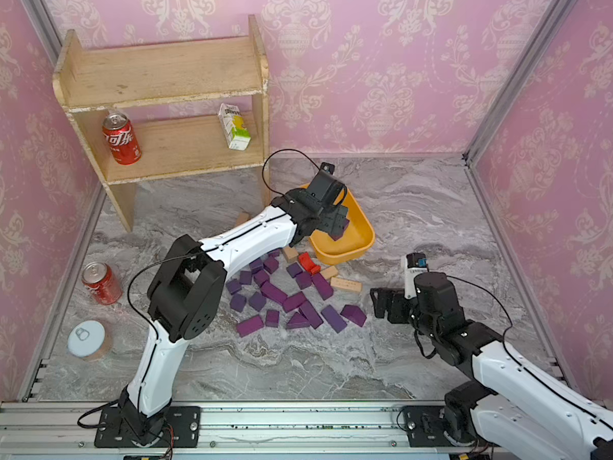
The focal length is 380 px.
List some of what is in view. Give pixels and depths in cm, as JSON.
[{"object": "purple brick", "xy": [354, 314], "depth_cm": 88.0}, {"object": "purple brick", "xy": [336, 322], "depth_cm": 88.7}, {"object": "small red brick", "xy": [305, 259], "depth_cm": 98.3}, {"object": "purple brick", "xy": [237, 302], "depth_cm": 90.8}, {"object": "wooden two-tier shelf", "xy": [144, 112], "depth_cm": 114.5}, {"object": "engraved natural wood brick", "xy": [335, 283], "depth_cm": 94.1}]
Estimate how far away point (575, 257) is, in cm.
85.2
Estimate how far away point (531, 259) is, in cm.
99.8
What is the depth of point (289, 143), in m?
1.238
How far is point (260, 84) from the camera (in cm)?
75.9
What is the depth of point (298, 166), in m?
1.209
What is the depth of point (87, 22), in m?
0.924
